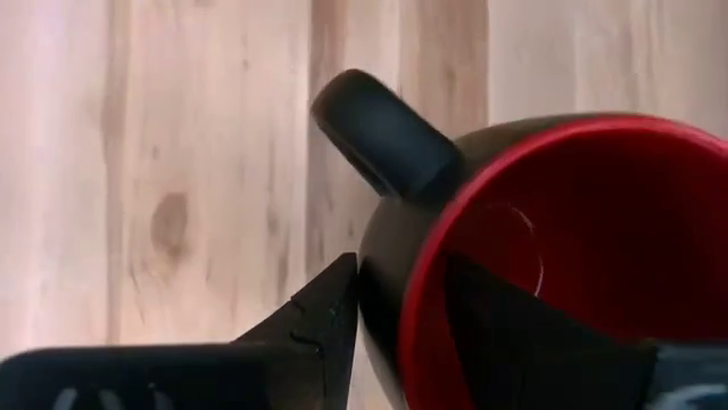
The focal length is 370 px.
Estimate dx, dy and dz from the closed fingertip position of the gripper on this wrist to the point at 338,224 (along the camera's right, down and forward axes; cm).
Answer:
(-2.5, -1.0, 7.0)

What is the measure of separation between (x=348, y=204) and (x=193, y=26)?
0.12 meters

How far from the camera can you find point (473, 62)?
183mm

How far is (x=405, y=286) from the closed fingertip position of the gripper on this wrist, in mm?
33

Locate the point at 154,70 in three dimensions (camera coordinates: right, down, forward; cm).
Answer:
(-10.4, -6.7, 17.8)

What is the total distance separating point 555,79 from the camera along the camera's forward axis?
183 millimetres

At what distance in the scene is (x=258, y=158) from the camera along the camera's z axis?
17.9cm

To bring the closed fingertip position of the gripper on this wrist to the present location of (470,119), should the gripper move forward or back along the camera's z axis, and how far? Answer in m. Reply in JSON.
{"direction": "forward", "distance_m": 0.073}

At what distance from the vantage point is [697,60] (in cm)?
18.5

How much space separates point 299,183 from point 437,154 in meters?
0.10

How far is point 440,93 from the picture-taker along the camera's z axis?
0.18 m

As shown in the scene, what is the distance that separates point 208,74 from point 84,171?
0.249 ft

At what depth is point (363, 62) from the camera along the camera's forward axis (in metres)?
0.18

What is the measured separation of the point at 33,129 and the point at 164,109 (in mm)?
63

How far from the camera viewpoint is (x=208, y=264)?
17.7cm

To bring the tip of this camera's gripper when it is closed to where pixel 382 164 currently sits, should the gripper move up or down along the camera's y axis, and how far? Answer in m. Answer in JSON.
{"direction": "up", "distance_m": 0.029}

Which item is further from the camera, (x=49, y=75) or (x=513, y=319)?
(x=49, y=75)

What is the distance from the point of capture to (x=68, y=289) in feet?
0.57

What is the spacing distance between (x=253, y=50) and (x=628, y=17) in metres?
0.19

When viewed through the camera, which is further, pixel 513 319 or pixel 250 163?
pixel 250 163

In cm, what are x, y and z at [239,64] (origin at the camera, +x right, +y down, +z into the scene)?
(-6.3, -7.0, 18.0)

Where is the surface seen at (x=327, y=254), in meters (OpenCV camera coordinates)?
(-0.020, 0.023, 0.178)

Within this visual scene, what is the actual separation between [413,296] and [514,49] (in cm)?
15.8

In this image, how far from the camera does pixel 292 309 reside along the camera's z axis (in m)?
0.07
